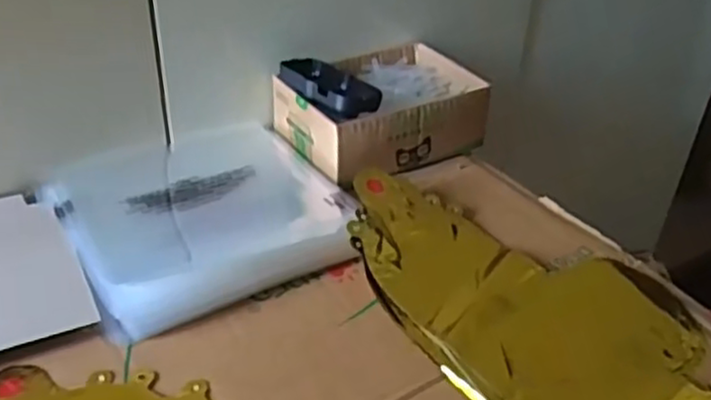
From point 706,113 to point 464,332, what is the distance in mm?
1036

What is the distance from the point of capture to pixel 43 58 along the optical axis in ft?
2.337

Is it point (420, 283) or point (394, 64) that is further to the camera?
point (394, 64)

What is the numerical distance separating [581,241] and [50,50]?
0.540 metres

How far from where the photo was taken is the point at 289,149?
743mm

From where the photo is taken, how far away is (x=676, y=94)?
4.503 feet

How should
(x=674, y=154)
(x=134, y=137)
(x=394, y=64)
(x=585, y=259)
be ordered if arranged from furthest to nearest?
(x=674, y=154) → (x=394, y=64) → (x=134, y=137) → (x=585, y=259)

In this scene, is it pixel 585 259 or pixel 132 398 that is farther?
pixel 585 259

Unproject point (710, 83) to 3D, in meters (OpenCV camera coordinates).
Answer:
(0.650, -0.214, 1.315)

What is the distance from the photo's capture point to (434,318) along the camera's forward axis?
0.547 m

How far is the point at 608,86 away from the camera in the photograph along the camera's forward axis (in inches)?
56.96

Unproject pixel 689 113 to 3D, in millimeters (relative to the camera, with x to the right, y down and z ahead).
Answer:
(640, -166, 1375)

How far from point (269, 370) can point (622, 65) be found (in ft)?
3.757

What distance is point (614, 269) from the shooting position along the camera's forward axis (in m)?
0.609

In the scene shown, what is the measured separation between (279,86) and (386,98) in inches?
4.28

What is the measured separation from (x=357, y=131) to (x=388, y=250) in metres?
0.130

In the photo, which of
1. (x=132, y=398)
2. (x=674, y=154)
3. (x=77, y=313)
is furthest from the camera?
(x=674, y=154)

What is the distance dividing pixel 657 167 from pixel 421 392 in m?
1.128

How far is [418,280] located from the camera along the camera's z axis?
0.573m

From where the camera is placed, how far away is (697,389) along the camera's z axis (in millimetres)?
515

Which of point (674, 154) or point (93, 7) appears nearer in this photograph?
point (93, 7)

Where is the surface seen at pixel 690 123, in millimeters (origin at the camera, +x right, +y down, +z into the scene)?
(639, -145, 1371)

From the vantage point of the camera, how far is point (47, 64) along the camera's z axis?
2.339ft
